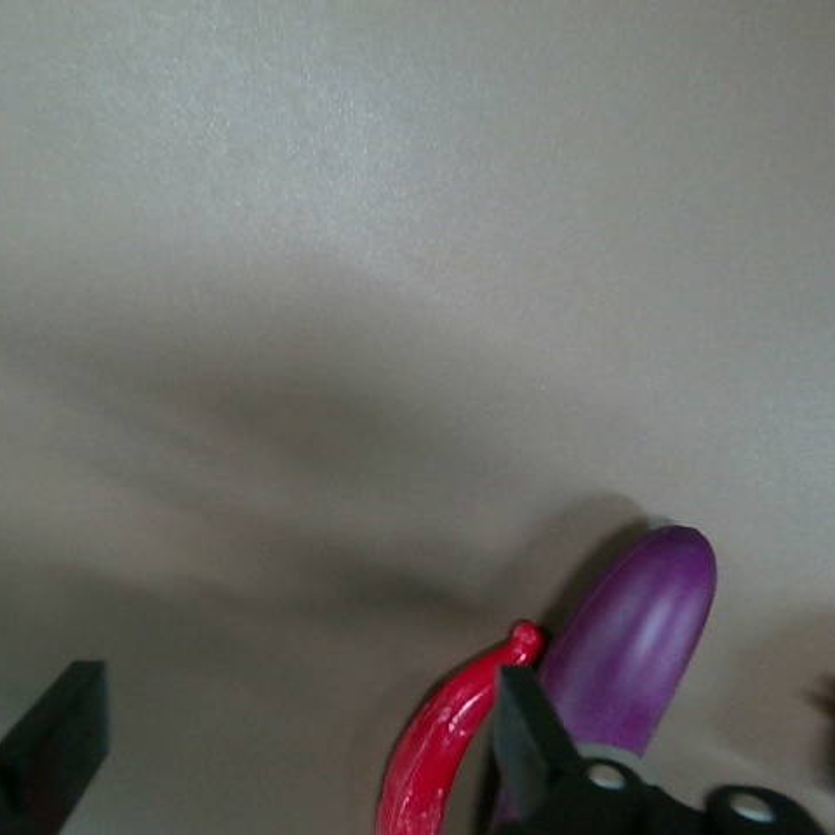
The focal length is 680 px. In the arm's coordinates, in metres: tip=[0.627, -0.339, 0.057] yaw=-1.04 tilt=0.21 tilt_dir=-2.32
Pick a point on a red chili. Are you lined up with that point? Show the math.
Red chili: at (435, 740)
Spot straight below the gripper: (303, 550)
Error right in the picture ≈ 0.043 m
Error up in the picture ≈ -0.065 m
Picture right, in the arm's axes = (cos(yaw), sin(yaw)) = (cos(-1.04), sin(-1.04)) = (0.506, -0.862)
Picture up, in the arm's axes = (-sin(yaw), cos(yaw)) = (0.862, 0.506)
Move = error right · picture right + error up · picture up = 0.043 · (0.506, -0.862) + (-0.065) · (0.862, 0.506) = (-0.034, -0.070) m
Target = tip + move = (0.627, -0.339) + (-0.034, -0.070) = (0.593, -0.409) m
Length of the move = √((-0.034)² + (-0.070)²) = 0.078 m
Lined up (within 0.02 m)? 0.078 ≥ 0.02, so no
